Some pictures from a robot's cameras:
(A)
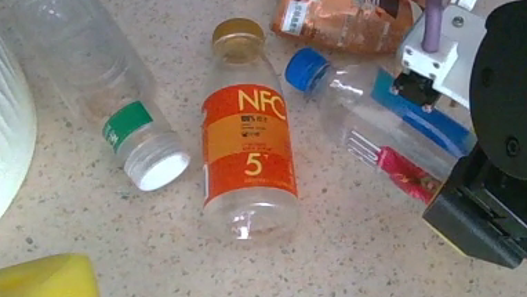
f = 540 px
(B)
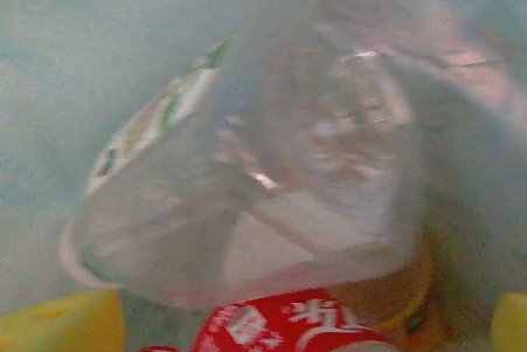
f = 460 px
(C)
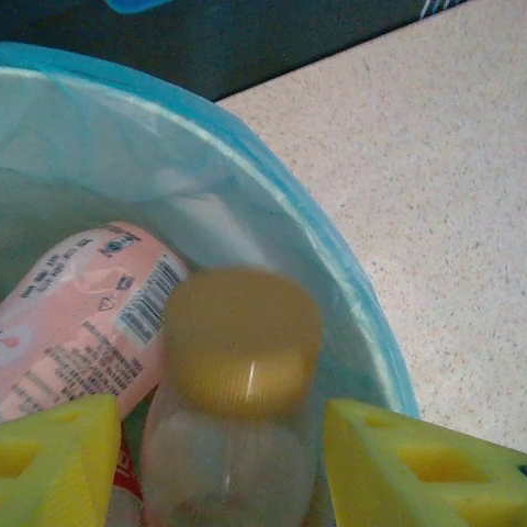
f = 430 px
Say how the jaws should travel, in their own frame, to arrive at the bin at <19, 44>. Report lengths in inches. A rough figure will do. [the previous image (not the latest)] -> The move is 3 inches left, 2 inches up and 2 inches forward.
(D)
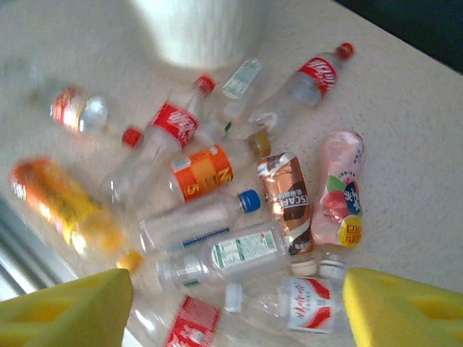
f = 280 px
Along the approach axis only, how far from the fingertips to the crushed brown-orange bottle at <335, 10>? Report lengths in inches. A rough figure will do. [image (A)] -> Roughly 12 inches.
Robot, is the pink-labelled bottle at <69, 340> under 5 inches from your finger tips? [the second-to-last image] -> yep
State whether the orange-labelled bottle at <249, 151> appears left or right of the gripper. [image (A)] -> Looks like left.
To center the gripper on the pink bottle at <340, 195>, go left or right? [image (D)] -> right
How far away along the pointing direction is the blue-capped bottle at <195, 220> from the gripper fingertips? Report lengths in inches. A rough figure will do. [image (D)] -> The blue-capped bottle at <195, 220> is 9 inches ahead.
